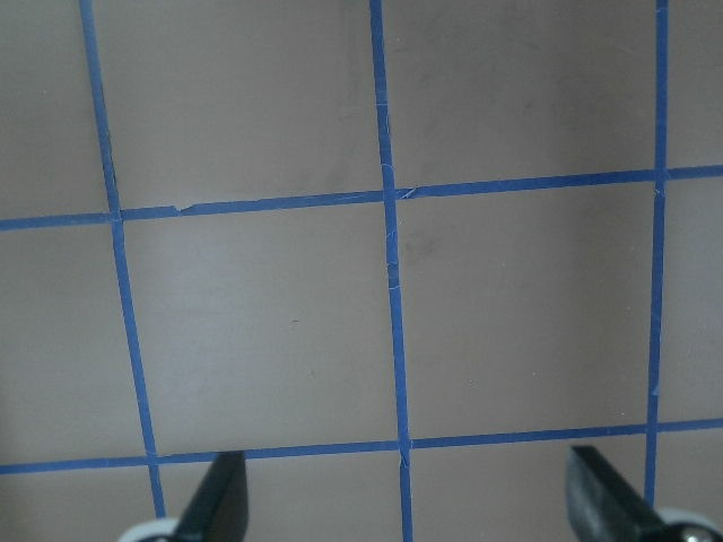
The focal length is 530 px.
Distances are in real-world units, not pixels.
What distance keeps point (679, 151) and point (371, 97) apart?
10.58 inches

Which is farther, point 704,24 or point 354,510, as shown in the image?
point 354,510

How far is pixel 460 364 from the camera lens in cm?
48.7

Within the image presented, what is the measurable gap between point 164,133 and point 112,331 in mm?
187

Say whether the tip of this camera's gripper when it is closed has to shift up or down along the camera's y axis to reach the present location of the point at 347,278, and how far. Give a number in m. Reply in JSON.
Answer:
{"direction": "up", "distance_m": 0.051}

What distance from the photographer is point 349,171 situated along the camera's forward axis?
457 mm

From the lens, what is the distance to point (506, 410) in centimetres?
49.4

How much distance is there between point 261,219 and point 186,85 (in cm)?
12.9

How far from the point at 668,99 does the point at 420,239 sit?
0.239 metres

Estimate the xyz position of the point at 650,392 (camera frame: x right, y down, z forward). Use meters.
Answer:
(0.267, 0.113, 0.489)

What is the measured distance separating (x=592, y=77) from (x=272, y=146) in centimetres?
27.6

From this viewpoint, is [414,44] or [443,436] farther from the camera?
[443,436]

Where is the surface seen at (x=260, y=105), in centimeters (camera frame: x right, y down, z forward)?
(-8.8, -14.1, 44.8)

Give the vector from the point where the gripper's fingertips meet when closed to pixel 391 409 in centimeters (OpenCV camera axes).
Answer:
(1.4, 7.3, 33.6)

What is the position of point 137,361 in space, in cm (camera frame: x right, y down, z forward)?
(-21.2, 8.5, 49.0)

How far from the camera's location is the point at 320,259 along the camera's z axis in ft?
1.545

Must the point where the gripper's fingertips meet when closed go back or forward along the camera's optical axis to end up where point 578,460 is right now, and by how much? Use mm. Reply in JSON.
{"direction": "back", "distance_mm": 25}

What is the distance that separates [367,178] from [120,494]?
0.390m

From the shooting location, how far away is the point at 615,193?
457mm

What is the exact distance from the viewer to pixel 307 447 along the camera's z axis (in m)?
0.504

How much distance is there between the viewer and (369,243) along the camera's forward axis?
0.468 meters

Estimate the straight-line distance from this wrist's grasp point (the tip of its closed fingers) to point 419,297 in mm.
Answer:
320

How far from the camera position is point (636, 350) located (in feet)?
1.581

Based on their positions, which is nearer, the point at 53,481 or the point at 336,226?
the point at 336,226

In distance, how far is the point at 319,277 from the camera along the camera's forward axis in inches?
18.66
